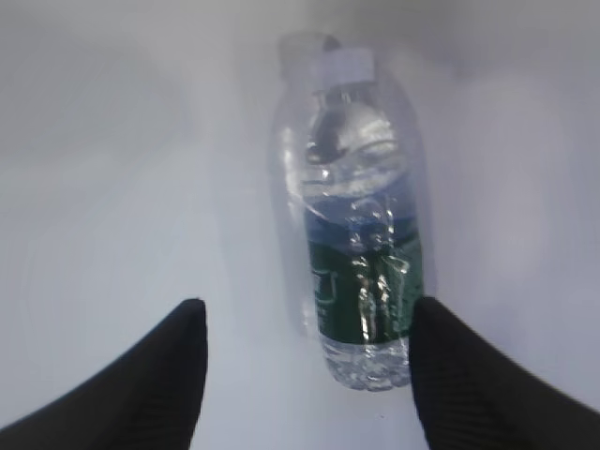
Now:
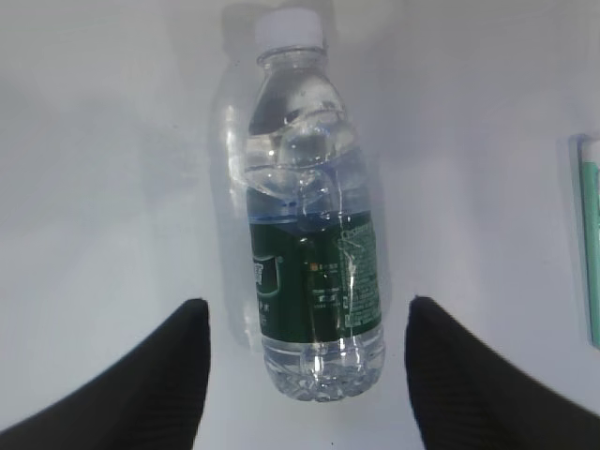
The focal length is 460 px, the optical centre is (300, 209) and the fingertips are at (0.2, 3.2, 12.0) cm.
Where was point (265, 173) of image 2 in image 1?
[321, 200]
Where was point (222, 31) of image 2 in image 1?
[279, 59]
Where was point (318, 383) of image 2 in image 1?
[368, 376]
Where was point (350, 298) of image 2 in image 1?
[398, 307]
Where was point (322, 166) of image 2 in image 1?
[372, 194]
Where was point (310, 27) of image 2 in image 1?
[361, 64]
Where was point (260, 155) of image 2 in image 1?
[315, 183]
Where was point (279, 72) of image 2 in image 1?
[332, 106]
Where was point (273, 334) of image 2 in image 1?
[329, 334]
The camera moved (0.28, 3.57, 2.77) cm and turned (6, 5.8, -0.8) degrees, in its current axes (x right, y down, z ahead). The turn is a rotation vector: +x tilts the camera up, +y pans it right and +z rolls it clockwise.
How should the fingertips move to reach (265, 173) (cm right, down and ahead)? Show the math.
In image 1: (321, 200)
Lens distortion: small
With the camera's turn undone = (321, 200) rotated by (-6, -5.8, 0.8) degrees = (274, 248)
Disparity in y = 248 - 173 = 75 px
Pixels from centre = 248 - 209 = 39 px
Depth = (focal length * move down - pixels from centre * move ahead) / disparity = (460 * 3.57 - 39 * 2.77) / 75 = (1642.2 - 108.03) / 75 = 1534.17 / 75 = 20.5 cm
Right of the camera = (x - centre x) * depth / focal length = (265 - 300) * 20.5 / 460 = -1.6 cm
Down from the camera = (y - centre y) * depth / focal length = (173 - 209) * 20.5 / 460 = -1.6 cm
Offset = (right, down, depth) - fingertips = (-1.6, -1.6, 20.5) - (0.2, 3.2, 12.0) = (-1.8, -4.8, 8.5) cm
Is that point where the fingertips would close? no
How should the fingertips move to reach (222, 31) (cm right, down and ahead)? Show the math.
In image 1: (279, 59)
Lens distortion: small
With the camera's turn undone = (279, 59) rotated by (-6, -5.8, 0.8) degrees = (235, 109)
Disparity in y = 109 - 31 = 78 px
Pixels from centre = 109 - 209 = -100 px
Depth = (focal length * move down - pixels from centre * move ahead) / disparity = (460 * 3.57 - (-100) * 2.77) / 78 = (1642.2 - (-277)) / 78 = 1919.2 / 78 = 24.6 cm
Right of the camera = (x - centre x) * depth / focal length = (222 - 300) * 24.6 / 460 = -4.2 cm
Down from the camera = (y - centre y) * depth / focal length = (31 - 209) * 24.6 / 460 = -9.5 cm
Offset = (right, down, depth) - fingertips = (-4.2, -9.5, 24.6) - (0.2, 3.2, 12.0) = (-4.4, -12.7, 12.6) cm
Is that point where the fingertips would close? no
